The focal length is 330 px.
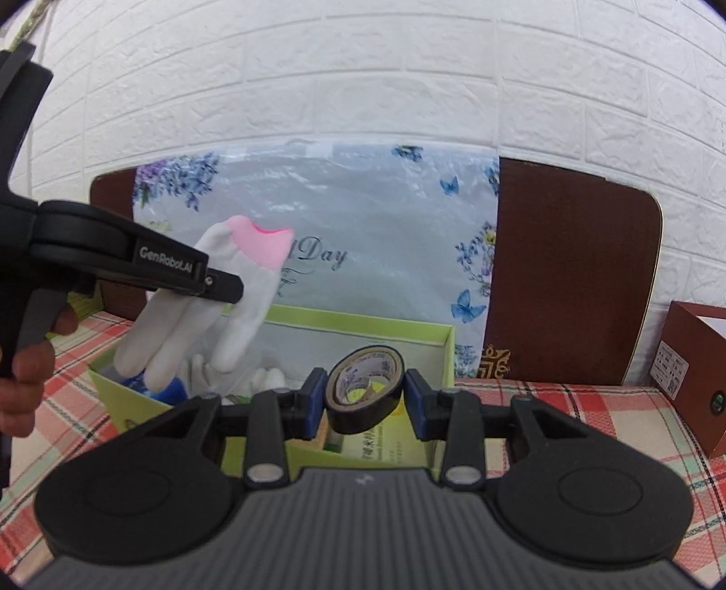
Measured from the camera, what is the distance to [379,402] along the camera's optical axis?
0.119 meters

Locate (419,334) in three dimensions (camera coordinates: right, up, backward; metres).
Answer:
(0.049, -0.036, -0.293)

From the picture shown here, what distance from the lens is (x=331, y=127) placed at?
34.2cm

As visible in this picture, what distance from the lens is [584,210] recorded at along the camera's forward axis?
0.290 m

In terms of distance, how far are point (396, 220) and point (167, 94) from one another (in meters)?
0.386

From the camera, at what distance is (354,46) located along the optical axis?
0.996 feet

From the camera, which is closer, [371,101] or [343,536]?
[343,536]

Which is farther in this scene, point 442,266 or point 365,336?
point 442,266

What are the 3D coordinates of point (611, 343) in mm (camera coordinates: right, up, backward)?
(296, -59, -320)

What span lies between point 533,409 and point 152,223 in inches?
19.34

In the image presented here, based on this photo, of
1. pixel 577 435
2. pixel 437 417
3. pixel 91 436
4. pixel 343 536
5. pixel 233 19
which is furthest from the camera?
pixel 233 19

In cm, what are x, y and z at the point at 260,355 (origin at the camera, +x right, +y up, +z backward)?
(-10.8, -6.4, -33.9)

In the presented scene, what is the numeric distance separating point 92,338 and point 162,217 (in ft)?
0.756

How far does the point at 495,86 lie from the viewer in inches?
11.35

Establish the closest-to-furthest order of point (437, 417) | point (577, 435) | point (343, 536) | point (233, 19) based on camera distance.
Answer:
point (343, 536) < point (577, 435) < point (437, 417) < point (233, 19)

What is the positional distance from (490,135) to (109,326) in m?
0.610

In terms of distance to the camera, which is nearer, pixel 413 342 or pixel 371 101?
pixel 413 342

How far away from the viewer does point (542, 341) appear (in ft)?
1.119

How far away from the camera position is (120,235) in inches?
3.75

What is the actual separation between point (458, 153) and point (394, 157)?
64mm

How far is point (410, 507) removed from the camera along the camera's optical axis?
0.048 m

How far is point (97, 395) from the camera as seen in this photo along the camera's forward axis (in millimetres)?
286

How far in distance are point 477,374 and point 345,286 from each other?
0.605 ft
